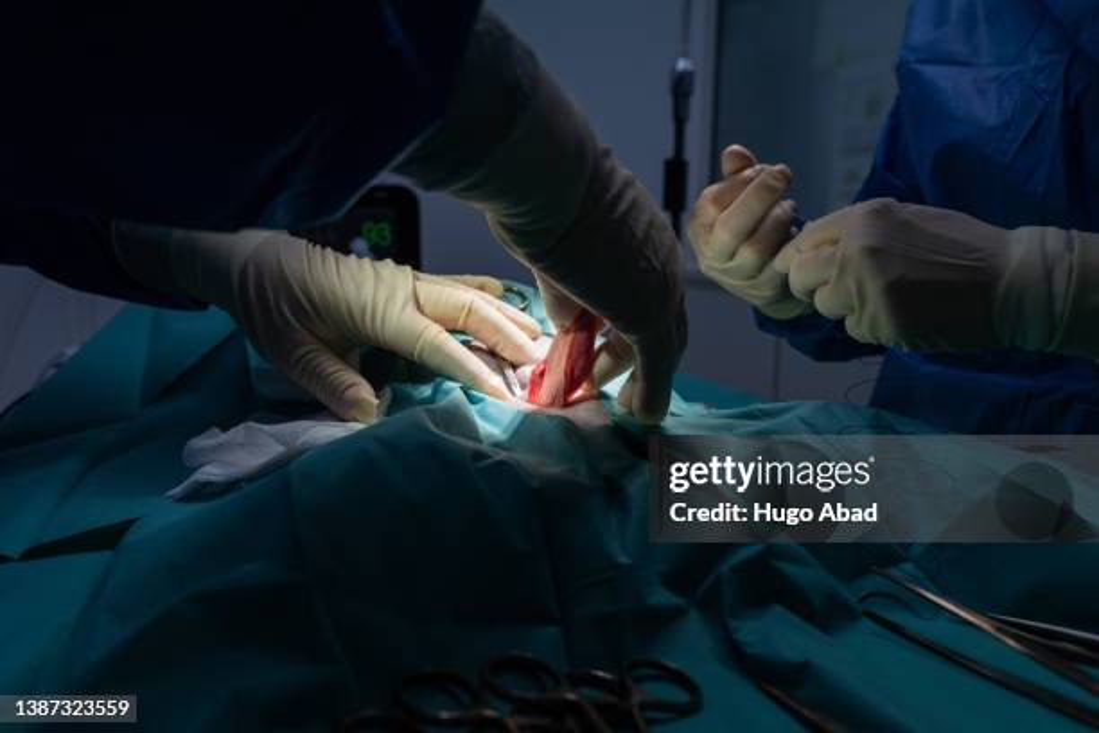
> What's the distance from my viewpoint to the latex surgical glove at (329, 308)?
61.5 cm.
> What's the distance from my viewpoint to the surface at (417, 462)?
41.4 cm.
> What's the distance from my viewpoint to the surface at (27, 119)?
31.7 cm.
